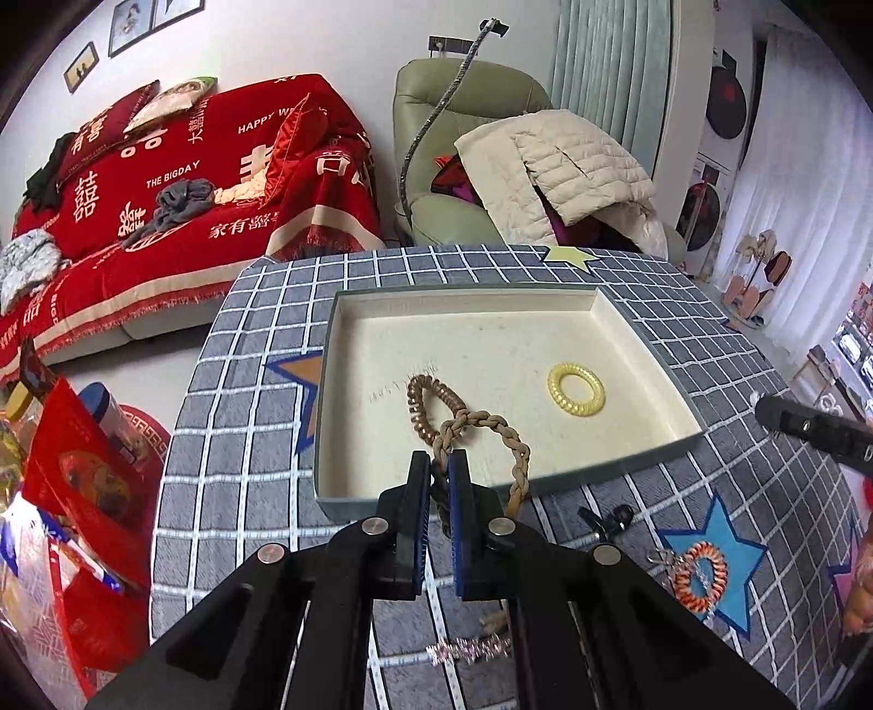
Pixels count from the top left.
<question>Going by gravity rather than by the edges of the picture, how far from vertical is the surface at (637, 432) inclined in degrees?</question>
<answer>89</answer>
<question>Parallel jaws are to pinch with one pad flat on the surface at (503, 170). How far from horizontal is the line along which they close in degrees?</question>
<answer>27</answer>
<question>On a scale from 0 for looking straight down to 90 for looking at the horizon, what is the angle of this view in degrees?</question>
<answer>48</answer>
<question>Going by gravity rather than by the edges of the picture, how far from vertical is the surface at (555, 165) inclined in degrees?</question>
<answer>42</answer>
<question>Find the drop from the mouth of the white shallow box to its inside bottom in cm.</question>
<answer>2.8</answer>
